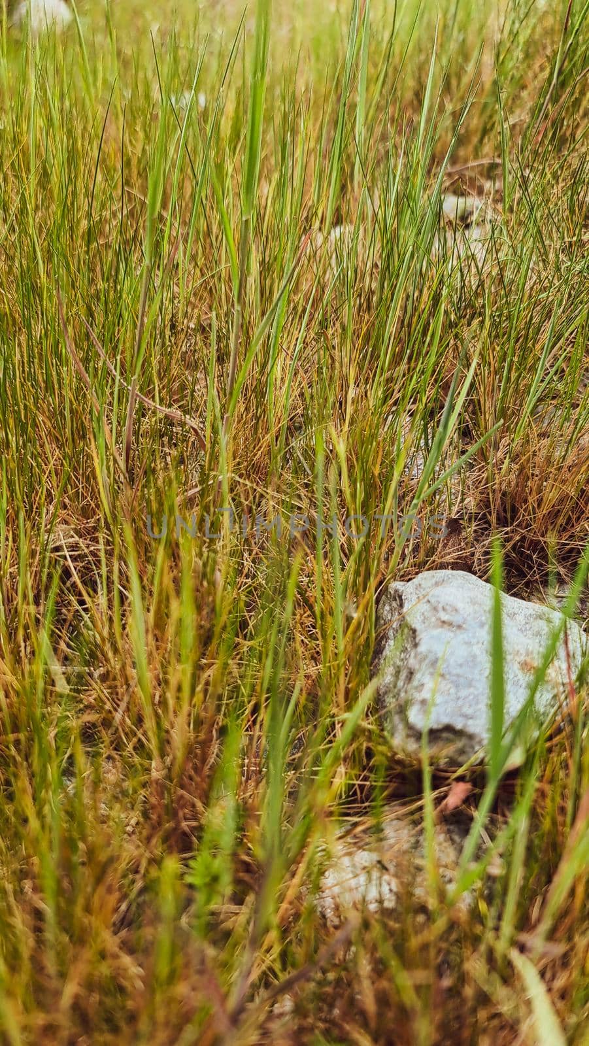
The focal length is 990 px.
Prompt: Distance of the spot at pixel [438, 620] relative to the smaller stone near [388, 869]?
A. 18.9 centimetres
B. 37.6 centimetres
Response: A

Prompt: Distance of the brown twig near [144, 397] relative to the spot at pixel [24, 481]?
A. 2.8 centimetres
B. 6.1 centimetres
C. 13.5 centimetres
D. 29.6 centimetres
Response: C

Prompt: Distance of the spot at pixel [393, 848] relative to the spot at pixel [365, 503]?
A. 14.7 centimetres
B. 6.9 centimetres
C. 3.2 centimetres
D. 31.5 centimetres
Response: D

